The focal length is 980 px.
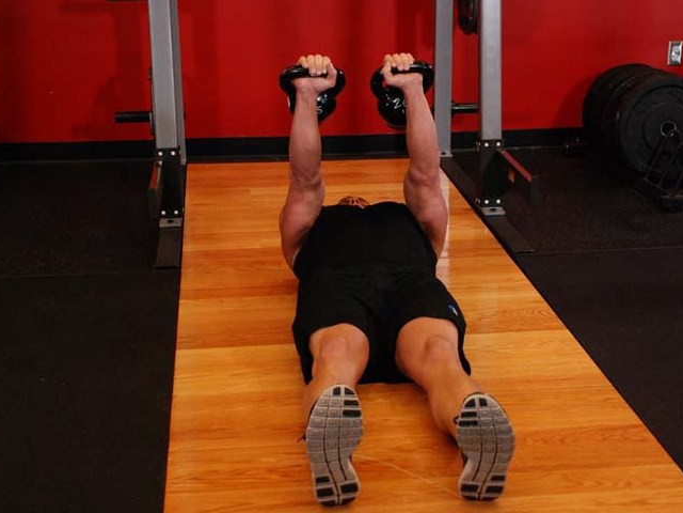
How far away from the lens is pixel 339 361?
6.53 feet

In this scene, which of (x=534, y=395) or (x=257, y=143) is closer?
(x=534, y=395)

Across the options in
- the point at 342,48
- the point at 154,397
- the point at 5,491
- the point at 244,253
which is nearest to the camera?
the point at 5,491

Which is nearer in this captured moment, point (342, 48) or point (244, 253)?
point (244, 253)

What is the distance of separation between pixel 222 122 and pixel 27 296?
1788 mm

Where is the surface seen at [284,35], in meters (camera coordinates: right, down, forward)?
(-0.25, -0.98, 4.34)

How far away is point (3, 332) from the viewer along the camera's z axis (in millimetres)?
2631

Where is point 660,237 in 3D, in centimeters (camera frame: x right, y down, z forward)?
(112, -7, 340)

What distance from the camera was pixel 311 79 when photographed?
256cm

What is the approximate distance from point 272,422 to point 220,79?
260 centimetres

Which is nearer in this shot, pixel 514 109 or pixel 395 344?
pixel 395 344

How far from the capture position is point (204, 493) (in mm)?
1857

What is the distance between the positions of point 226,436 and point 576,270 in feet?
4.59

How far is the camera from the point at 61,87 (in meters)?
4.35

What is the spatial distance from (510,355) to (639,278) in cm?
77

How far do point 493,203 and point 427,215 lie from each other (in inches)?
43.3

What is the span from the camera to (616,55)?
452cm

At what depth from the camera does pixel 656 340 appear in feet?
8.27

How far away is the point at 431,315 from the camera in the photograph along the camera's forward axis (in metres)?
2.10

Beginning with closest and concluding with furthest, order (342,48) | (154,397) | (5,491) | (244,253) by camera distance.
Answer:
(5,491)
(154,397)
(244,253)
(342,48)

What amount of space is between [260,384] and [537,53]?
9.10 feet

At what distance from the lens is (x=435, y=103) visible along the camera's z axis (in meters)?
4.18

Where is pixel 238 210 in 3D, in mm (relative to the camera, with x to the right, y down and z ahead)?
(-380, -171, 3612)
